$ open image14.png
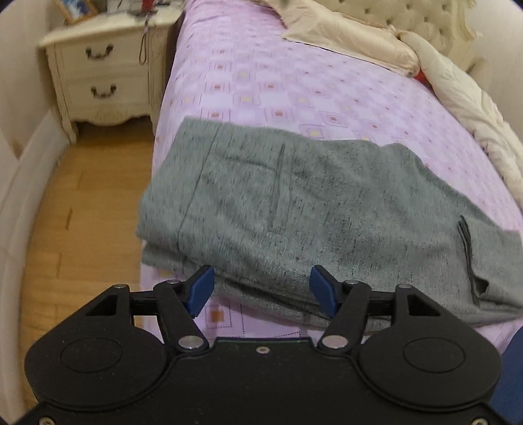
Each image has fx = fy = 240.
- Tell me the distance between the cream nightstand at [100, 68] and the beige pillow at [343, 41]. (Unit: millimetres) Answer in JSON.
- {"value_mm": 851}
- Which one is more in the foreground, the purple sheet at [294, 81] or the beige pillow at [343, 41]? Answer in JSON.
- {"value": "purple sheet"}
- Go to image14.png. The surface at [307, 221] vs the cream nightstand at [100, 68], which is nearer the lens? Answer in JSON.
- {"value": "surface at [307, 221]"}
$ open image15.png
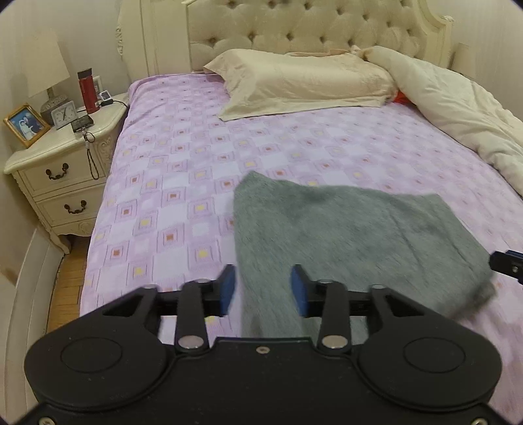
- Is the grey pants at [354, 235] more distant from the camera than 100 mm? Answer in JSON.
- {"value": true}
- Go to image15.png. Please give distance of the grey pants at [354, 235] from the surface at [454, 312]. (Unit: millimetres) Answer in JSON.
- {"value_mm": 134}
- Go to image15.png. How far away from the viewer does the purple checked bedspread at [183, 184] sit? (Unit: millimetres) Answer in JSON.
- {"value_mm": 361}
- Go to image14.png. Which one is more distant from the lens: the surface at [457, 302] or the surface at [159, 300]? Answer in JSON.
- {"value": "surface at [457, 302]"}
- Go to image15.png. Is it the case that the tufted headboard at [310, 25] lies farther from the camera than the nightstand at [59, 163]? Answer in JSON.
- {"value": true}
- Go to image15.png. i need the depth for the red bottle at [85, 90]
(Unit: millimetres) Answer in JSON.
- {"value_mm": 604}
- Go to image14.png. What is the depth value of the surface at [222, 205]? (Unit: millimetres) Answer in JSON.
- {"value_mm": 193}
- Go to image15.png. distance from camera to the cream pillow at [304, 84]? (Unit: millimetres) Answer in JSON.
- {"value_mm": 591}
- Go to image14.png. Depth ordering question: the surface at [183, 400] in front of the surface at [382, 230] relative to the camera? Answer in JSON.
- {"value": true}
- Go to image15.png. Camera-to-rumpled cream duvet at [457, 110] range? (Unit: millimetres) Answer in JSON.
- {"value_mm": 510}
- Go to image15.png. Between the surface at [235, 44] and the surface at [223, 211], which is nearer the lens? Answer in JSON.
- {"value": "surface at [223, 211]"}
